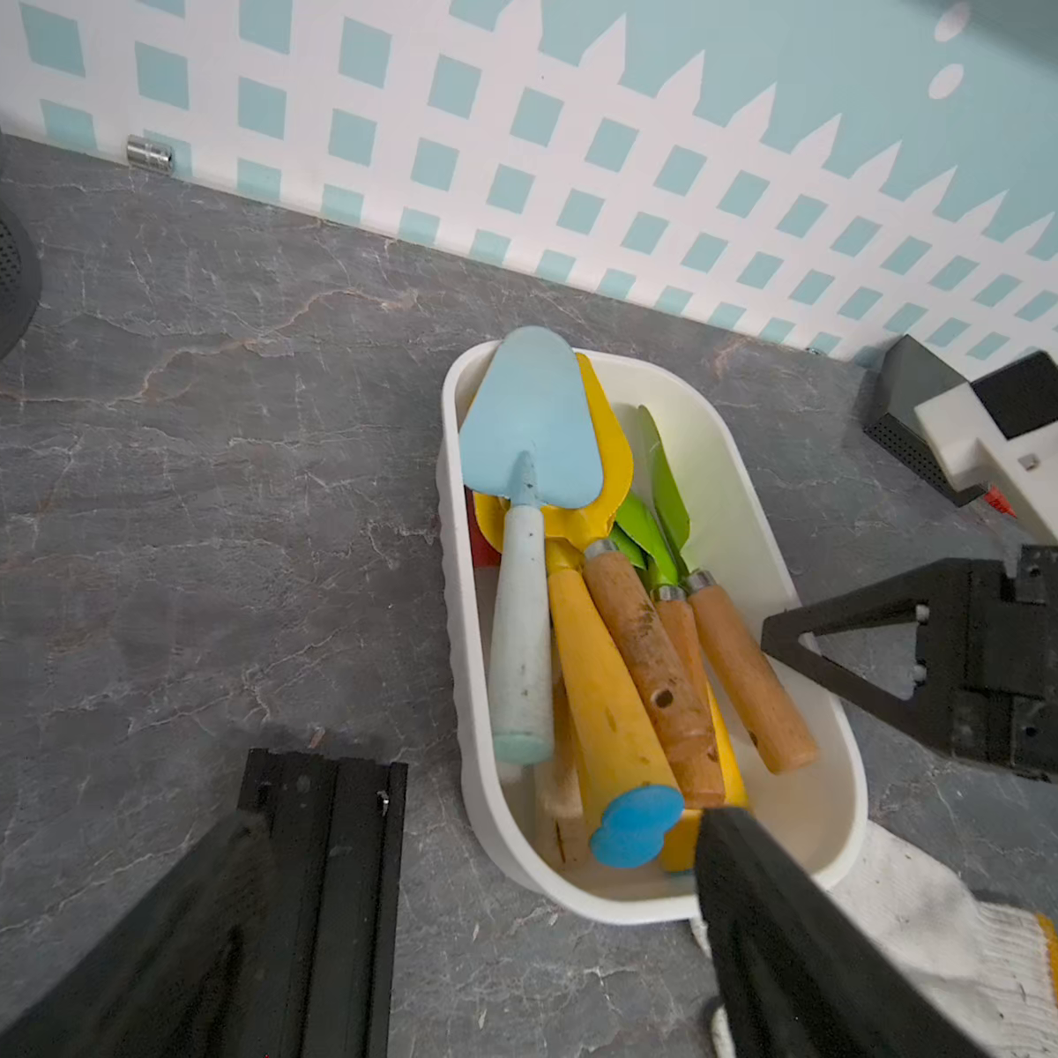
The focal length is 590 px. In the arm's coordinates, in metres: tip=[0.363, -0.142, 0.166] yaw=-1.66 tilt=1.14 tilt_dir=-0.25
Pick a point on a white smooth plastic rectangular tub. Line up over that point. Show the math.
White smooth plastic rectangular tub: at (810, 806)
Where the gripper would land: (346, 917)
Offset right in the picture ≈ 0.178 m
Offset up in the picture ≈ 0.036 m
Picture right, in the arm's axes = (cos(yaw), sin(yaw)) = (cos(-1.66), sin(-1.66)) = (-0.089, -0.996)
Picture up, in the arm's axes = (-sin(yaw), cos(yaw)) = (0.996, -0.089)
Move = offset right * picture right + offset up * picture up = 0.178 * (-0.089, -0.996) + 0.036 * (0.996, -0.089) = (0.020, -0.180) m
Goal = tip + move = (0.363, -0.142) + (0.020, -0.180) = (0.383, -0.322) m
Length of the move = sqrt(0.020^2 + (-0.180)^2) = 0.181 m
Lined up before moving (within 0.02 m)? 0.181 >= 0.02, so no
